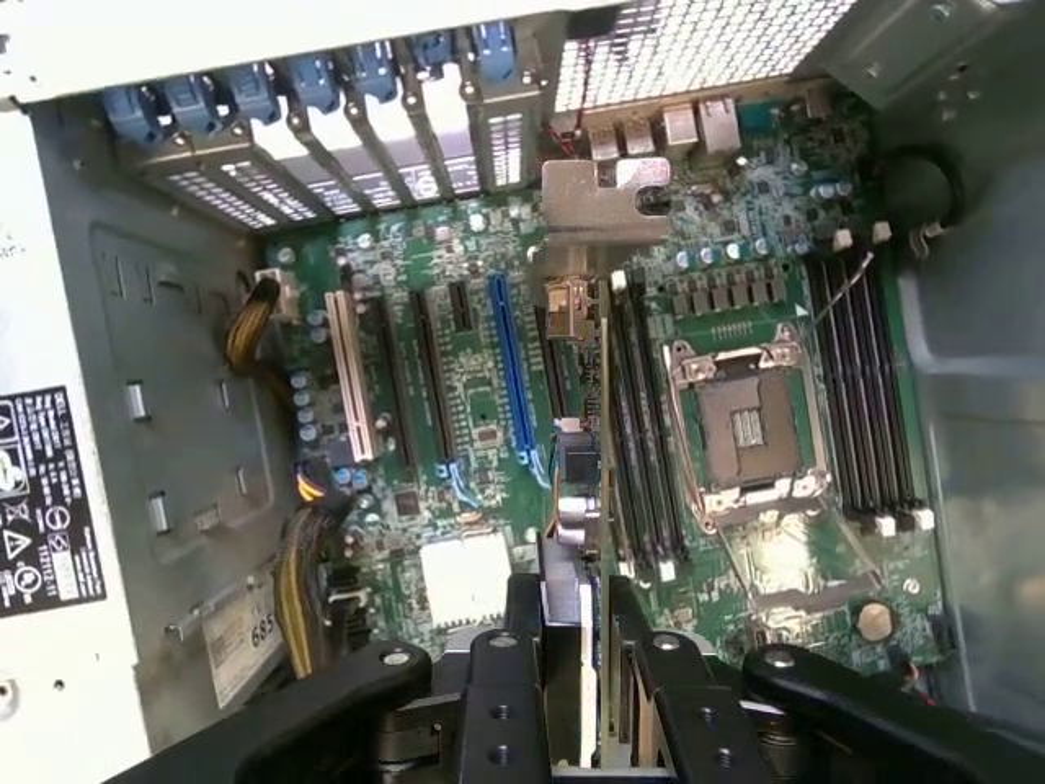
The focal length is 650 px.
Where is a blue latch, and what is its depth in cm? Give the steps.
Position in the image: (133, 113)
Endpoints: (112, 122), (156, 108)
Size in pixels = sqrt((156 - 112)**2 + (122 - 108)**2) = 46 px
Actual size ~ 1.4 cm
Depth = focal length * actual size / size in pixels = 650 * 1.4 / 46 = 19.8 cm
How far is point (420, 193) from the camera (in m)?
0.313
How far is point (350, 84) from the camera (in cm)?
21.8
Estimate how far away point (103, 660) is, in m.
0.189
